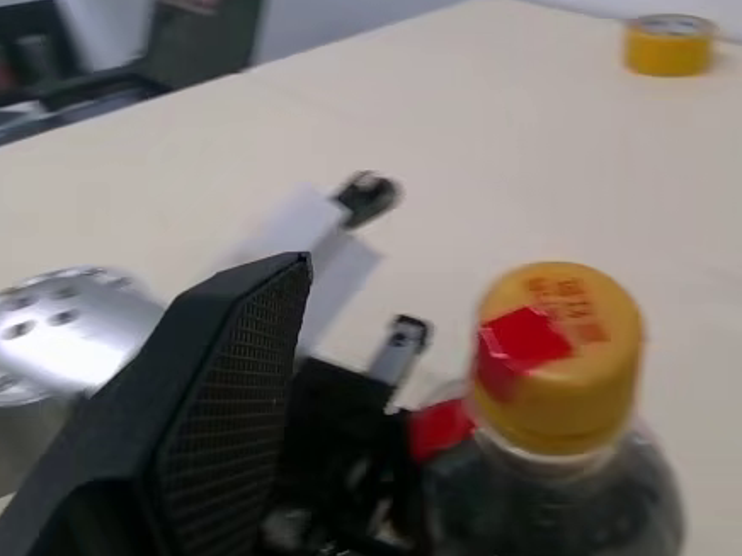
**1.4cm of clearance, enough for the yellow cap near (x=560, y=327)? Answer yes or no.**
no

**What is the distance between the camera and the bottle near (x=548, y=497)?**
~12.6cm

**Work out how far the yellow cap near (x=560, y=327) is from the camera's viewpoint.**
~11.7cm

